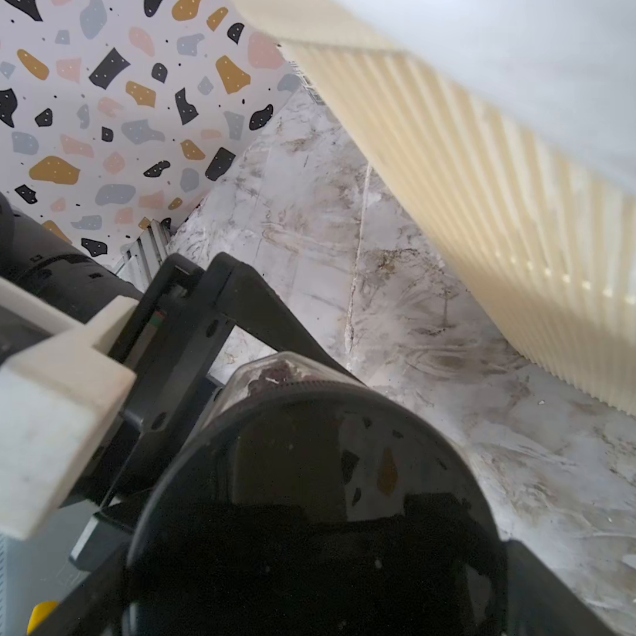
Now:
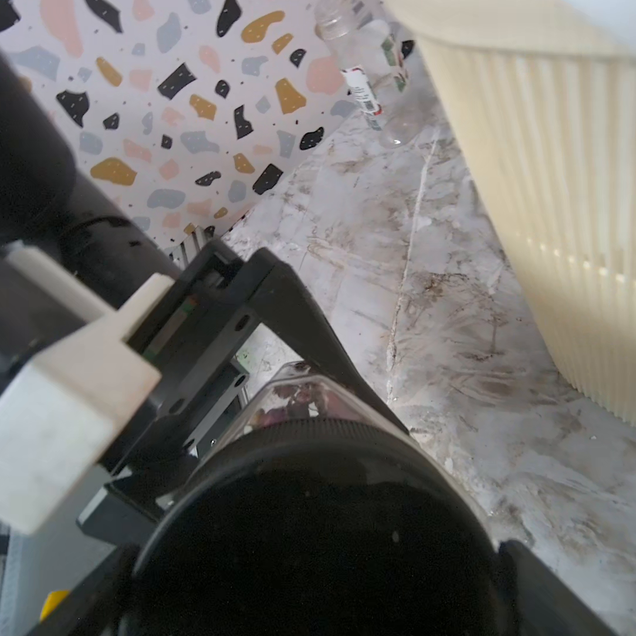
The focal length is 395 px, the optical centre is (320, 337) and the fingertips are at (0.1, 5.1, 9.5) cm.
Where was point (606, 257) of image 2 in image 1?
[494, 242]
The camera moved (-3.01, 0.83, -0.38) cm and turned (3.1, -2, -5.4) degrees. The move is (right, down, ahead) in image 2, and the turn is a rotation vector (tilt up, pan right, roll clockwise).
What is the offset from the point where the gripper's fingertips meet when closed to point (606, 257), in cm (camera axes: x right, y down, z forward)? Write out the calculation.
Same point in image 1: (494, 242)
Lens distortion: small
Without the rotation = (494, 242) rotated by (-3.1, 2, 5.4) degrees = (516, 280)
Shift in x = 516 − 606 = -90 px
Pixels from centre = 516 − 320 = 196 px
Depth = (focal length × move right − pixels from centre × move ahead) / shift = (395 × (-3.01) − 196 × (-0.38)) / (-90) = (-1188.95 − (-74.48)) / (-90) = -1114.47 / (-90) = 12.4 cm
Right of the camera = (x − centre x) × depth / focal length = (606 − 320) × 12.4 / 395 = 9.0 cm
Down from the camera = (y − centre y) × depth / focal length = (257 − 337) × 12.4 / 395 = -2.5 cm
From the fingertips = (right, down, depth) − fingertips = (9.0, -2.5, 12.4) − (0.1, 5.1, 9.5) = (8.9, -7.6, 2.9) cm
Is that point where the fingertips would close? no
